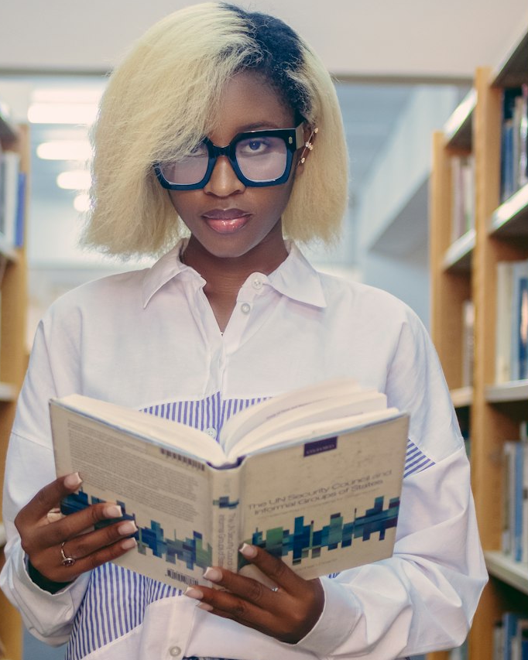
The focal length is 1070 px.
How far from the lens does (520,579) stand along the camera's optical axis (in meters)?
2.49

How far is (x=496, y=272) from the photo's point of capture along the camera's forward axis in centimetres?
298

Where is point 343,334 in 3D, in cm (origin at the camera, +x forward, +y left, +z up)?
(132, -10, -1)

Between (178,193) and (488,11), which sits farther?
(488,11)

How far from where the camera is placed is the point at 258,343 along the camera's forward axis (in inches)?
51.9

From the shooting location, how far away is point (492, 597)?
2923 millimetres

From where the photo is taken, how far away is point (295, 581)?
3.64 ft

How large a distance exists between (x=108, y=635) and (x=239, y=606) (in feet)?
0.72

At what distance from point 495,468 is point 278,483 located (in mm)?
2021

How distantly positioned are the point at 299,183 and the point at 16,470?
539mm

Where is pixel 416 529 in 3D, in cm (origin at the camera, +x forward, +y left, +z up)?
(129, -18, -24)

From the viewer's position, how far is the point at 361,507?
110 cm

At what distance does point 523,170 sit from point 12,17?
6.52ft

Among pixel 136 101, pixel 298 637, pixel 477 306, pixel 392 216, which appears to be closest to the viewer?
pixel 298 637

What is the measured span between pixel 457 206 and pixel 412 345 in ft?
7.85

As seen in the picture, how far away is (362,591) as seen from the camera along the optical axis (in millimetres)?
1205

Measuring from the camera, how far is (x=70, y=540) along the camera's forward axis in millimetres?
1134

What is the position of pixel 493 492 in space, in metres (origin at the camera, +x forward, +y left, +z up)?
(2.93, -0.62, -0.44)

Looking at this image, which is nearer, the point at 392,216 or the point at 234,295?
the point at 234,295

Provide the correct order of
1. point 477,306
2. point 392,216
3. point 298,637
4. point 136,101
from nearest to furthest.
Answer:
point 298,637 → point 136,101 → point 477,306 → point 392,216

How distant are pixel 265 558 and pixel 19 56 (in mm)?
3083

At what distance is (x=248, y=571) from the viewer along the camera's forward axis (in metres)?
1.11
